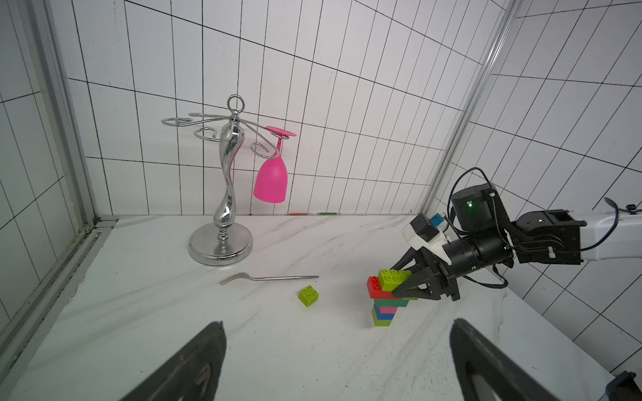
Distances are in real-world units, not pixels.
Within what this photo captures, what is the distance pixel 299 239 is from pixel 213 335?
584 mm

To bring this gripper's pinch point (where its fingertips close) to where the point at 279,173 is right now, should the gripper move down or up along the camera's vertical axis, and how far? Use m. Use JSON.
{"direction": "up", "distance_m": 0.118}

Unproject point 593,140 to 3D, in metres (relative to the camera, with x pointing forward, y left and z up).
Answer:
(0.617, -0.719, 0.159)

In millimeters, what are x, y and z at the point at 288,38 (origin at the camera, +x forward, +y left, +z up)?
(574, 113, 391)

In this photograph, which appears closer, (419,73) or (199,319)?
(199,319)

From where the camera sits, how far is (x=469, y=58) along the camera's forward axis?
809mm

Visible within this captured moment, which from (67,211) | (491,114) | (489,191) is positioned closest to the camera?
(489,191)

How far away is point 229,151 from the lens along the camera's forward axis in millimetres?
460

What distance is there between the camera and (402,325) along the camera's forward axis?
1.664 feet

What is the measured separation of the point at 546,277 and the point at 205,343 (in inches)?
37.91

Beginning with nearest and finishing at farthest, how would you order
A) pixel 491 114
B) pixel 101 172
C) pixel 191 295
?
pixel 191 295
pixel 101 172
pixel 491 114

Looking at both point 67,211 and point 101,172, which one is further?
point 101,172

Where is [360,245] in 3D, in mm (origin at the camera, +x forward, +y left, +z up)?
(721, -90, -131)

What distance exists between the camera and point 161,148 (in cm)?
58.0

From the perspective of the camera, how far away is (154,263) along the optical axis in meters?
0.474

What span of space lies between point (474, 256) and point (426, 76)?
650mm

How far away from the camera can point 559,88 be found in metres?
0.680

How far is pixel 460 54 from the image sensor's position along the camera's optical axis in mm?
788

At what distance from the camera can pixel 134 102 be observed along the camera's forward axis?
0.519 m

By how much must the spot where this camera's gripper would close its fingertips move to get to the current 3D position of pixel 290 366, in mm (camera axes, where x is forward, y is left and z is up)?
(284, 72, -210)

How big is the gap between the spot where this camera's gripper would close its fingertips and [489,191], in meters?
0.362

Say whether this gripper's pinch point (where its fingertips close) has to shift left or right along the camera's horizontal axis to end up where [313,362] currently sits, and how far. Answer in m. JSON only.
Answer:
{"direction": "left", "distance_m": 0.034}

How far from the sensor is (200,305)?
42.5 cm

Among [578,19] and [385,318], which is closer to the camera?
[385,318]

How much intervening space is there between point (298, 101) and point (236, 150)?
0.911 feet

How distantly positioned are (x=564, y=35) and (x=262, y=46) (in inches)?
34.67

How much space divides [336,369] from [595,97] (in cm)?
92.4
